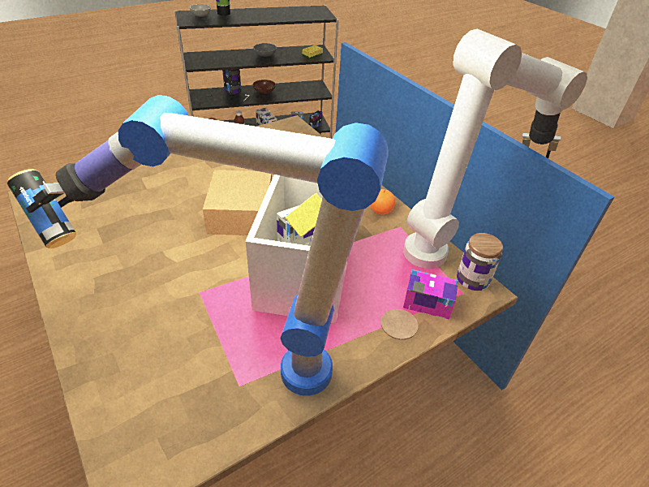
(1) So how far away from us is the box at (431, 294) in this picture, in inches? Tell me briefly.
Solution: Around 42.7 in.
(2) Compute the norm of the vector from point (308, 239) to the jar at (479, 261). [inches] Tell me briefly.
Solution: About 16.1 in apart.
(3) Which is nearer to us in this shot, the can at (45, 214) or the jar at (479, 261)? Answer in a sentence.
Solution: Pretty sure it's the can.
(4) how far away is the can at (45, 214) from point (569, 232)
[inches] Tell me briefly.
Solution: About 46.4 in apart.
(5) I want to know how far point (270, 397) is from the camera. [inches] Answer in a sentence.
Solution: I'd estimate 37.5 in.
